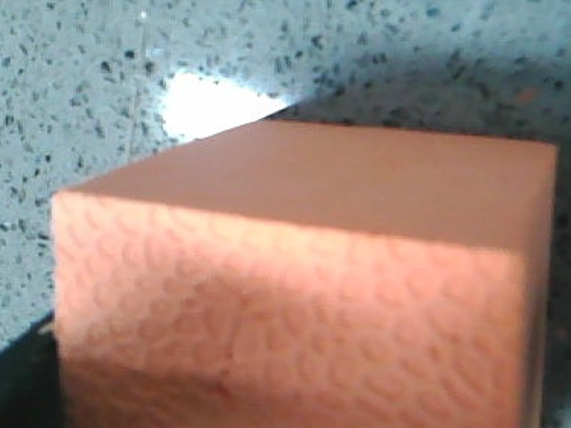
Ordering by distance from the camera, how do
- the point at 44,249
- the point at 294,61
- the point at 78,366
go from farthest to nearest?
the point at 44,249
the point at 294,61
the point at 78,366

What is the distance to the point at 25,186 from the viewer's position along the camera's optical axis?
0.178 meters

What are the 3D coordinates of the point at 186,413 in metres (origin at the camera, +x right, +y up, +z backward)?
(-0.012, -0.025, -0.098)

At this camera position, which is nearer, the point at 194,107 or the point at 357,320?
the point at 357,320

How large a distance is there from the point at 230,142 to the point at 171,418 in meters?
0.048

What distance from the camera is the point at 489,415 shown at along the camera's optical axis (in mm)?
82

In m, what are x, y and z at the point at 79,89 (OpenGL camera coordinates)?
(-0.045, 0.027, -0.166)

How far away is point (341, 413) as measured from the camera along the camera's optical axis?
8.9cm

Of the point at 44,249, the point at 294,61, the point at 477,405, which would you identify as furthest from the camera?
the point at 44,249

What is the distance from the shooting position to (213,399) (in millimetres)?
95

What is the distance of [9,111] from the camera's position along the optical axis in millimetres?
174

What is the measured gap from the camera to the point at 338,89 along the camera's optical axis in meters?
0.143

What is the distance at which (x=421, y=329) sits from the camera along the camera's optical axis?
0.082m

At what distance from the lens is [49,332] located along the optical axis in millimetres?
104

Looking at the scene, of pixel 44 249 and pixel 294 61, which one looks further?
pixel 44 249

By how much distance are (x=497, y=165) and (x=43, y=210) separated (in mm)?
110

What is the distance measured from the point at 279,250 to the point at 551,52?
2.72 inches

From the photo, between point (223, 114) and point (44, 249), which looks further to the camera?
point (44, 249)

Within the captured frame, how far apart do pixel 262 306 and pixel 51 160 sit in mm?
101

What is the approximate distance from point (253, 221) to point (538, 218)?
0.037m

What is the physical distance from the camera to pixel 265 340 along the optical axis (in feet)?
0.296

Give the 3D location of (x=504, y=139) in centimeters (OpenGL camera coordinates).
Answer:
(3.9, 1.3, -13.1)
